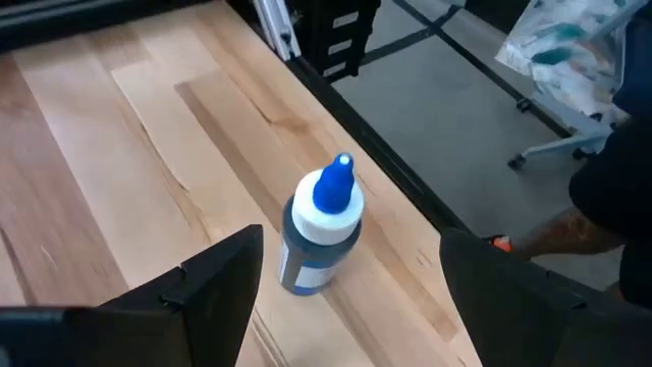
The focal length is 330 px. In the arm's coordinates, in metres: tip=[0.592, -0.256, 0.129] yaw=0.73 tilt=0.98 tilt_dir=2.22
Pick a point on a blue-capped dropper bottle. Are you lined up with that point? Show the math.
Blue-capped dropper bottle: at (321, 223)
Where the gripper would land, going straight down: (325, 322)
Error right in the image ≈ -0.012 m
Error up in the image ≈ 0.012 m
Image right, in the arm's axes = (cos(yaw), sin(yaw)) = (cos(0.73), sin(0.73)) = (0.745, 0.667)
Image up, in the arm's axes = (-sin(yaw), cos(yaw)) = (-0.667, 0.745)
Move = error right · image right + error up · image up = -0.012 · (0.745, 0.667) + 0.012 · (-0.667, 0.745) = (-0.017, 0.001) m
Goal = tip + move = (0.592, -0.256) + (-0.017, 0.001) = (0.575, -0.255) m
Length of the move = √((-0.017)² + 0.001²) = 0.017 m
Lined up (within 0.02 m)? 0.017 < 0.02, so yes
